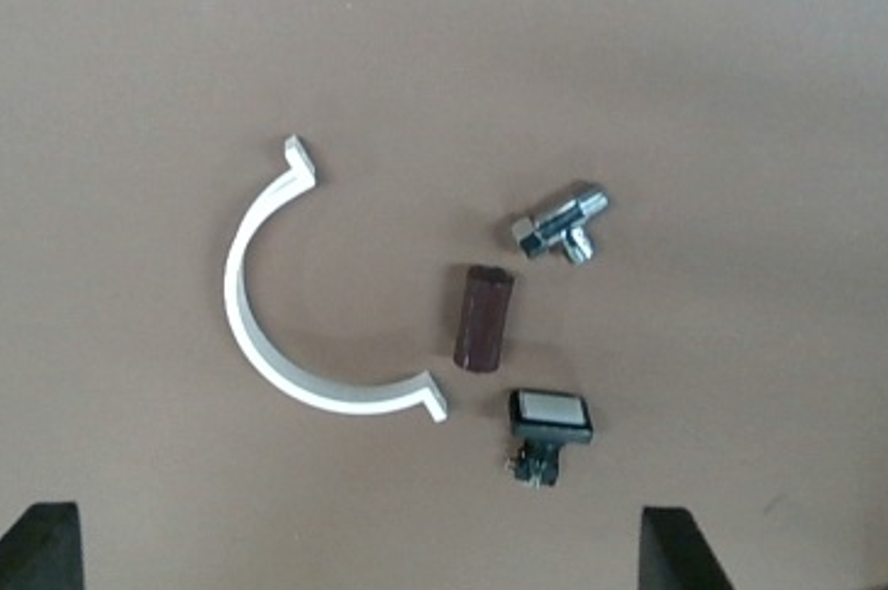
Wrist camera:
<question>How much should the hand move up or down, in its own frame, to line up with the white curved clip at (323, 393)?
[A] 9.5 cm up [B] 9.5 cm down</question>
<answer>[B] 9.5 cm down</answer>
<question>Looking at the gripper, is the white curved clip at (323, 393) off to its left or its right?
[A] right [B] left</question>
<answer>[B] left</answer>
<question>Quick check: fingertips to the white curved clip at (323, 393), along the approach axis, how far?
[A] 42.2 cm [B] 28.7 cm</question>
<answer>[A] 42.2 cm</answer>
